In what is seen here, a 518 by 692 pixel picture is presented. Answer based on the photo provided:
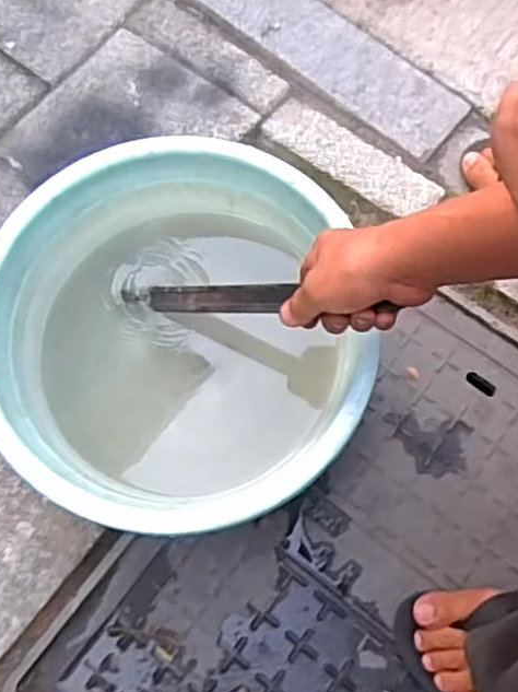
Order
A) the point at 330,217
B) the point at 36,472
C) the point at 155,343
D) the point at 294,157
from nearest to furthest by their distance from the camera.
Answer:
the point at 36,472, the point at 330,217, the point at 155,343, the point at 294,157

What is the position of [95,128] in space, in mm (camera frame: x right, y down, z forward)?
(-208, -277, 891)

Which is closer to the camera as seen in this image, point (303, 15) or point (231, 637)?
point (231, 637)

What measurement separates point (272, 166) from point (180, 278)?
16.5 cm

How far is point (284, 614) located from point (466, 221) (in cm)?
45.5

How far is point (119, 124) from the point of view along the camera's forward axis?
2.929ft

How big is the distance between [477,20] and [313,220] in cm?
46.4

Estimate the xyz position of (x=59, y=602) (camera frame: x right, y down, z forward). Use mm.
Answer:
(-200, 258, 732)

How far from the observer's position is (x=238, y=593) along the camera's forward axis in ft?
2.41

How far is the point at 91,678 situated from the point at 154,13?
31.80 inches

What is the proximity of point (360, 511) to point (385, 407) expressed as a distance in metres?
0.12

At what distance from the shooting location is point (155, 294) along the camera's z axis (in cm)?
75.4

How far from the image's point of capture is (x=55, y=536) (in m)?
0.74

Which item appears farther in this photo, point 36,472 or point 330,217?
point 330,217

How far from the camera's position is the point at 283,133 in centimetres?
88.8

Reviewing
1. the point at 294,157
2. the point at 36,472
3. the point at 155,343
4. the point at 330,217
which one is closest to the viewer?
the point at 36,472

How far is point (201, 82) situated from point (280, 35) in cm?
12.4

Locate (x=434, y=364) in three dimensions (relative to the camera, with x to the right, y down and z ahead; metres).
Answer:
(0.200, 0.021, 0.795)

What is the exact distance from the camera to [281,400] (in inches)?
31.20

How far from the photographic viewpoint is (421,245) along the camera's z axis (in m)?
0.49

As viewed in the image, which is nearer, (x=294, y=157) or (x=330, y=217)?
(x=330, y=217)

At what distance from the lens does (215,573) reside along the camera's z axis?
2.444 feet

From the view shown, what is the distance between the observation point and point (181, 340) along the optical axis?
2.558ft
